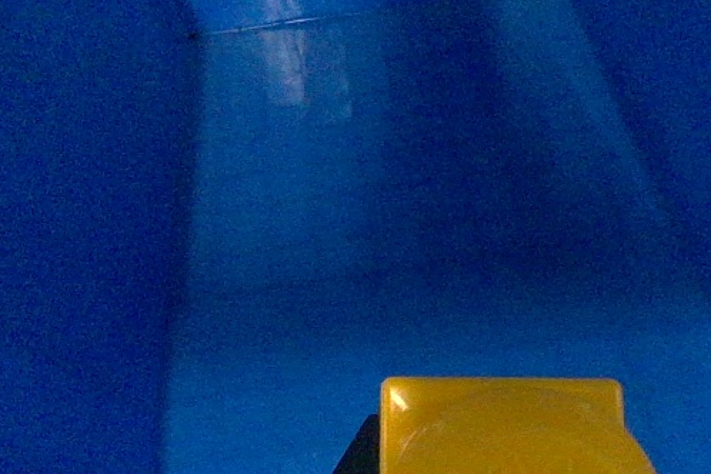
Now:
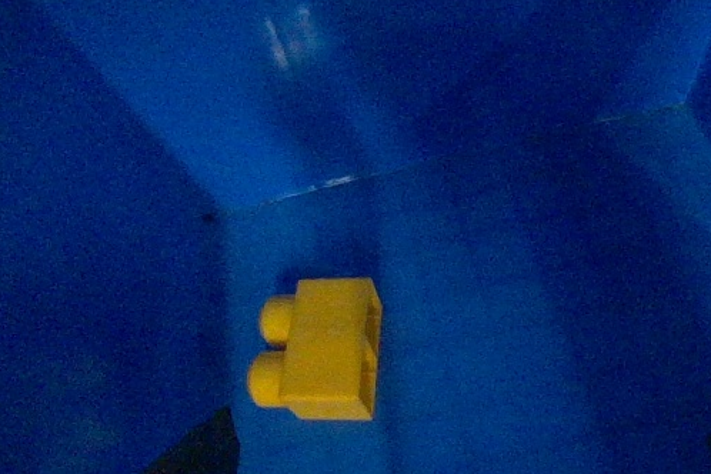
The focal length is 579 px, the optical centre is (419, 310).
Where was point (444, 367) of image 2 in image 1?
[365, 133]
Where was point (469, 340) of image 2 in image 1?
[385, 119]
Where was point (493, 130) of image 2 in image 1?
out of view
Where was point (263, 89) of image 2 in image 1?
out of view
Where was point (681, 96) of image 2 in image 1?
out of view
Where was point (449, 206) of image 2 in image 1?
[384, 38]
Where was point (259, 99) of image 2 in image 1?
out of view
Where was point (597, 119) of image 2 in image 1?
out of view
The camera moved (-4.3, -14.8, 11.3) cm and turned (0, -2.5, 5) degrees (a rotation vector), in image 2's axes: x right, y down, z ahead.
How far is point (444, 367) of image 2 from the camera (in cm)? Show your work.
Match in image 1: (365, 133)
Lens distortion: small
Corrected for the turn = (365, 133) rotated by (0, 2.5, -5) degrees = (375, 138)
Disparity in y = 138 - 367 = -229 px
Pixels from centre = 138 - 310 = -172 px
Depth = (focal length · move down - pixels from centre · move ahead) / disparity = (579 · (-14.8) - (-172) · 11.3) / (-229) = (-8569.2 - (-1943.6)) / (-229) = -6625.6 / (-229) = 28.9 cm
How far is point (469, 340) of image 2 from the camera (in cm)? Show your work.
Match in image 1: (385, 119)
Lens distortion: small
Corrected for the turn = (385, 119) rotated by (0, 2.5, -5) degrees = (394, 122)
Disparity in y = 122 - 340 = -218 px
Pixels from centre = 122 - 310 = -188 px
Depth = (focal length · move down - pixels from centre · move ahead) / disparity = (579 · (-14.8) - (-188) · 11.3) / (-218) = (-8569.2 - (-2124.4)) / (-218) = -6444.8 / (-218) = 29.6 cm
